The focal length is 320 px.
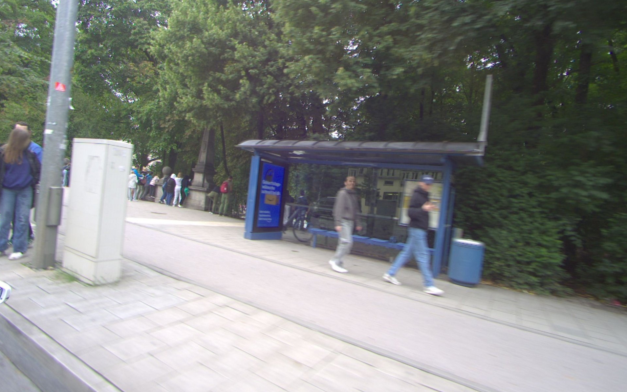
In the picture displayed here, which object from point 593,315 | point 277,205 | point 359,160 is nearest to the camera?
point 593,315

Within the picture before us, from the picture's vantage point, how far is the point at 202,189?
1543 centimetres

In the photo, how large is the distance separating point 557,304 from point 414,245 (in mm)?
2830

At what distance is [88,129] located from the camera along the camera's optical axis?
85.3 feet

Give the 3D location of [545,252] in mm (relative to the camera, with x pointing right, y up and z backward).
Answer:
(4538, -1073, -6284)

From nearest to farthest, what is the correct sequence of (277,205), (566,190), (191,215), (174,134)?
(566,190)
(277,205)
(191,215)
(174,134)

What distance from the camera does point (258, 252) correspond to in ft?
21.4

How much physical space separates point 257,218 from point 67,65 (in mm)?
5026

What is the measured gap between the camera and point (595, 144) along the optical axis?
19.5 ft

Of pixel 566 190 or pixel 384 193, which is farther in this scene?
pixel 384 193

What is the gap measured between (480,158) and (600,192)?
9.59ft

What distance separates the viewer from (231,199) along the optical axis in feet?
47.3

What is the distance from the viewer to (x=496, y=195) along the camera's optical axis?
23.0 feet

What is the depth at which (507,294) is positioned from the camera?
5.76m

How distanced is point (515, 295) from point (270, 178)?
7.40m

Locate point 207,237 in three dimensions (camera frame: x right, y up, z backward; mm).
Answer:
(-2513, -939, -7653)

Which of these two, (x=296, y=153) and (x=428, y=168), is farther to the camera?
(x=296, y=153)

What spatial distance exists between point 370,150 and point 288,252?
2.69m

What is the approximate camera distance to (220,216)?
13818 millimetres

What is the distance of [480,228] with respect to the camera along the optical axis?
7.77m

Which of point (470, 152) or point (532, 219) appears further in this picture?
point (532, 219)

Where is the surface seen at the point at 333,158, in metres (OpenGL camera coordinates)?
(0.53, 0.97, -8.67)

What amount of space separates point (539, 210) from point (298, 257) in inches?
193
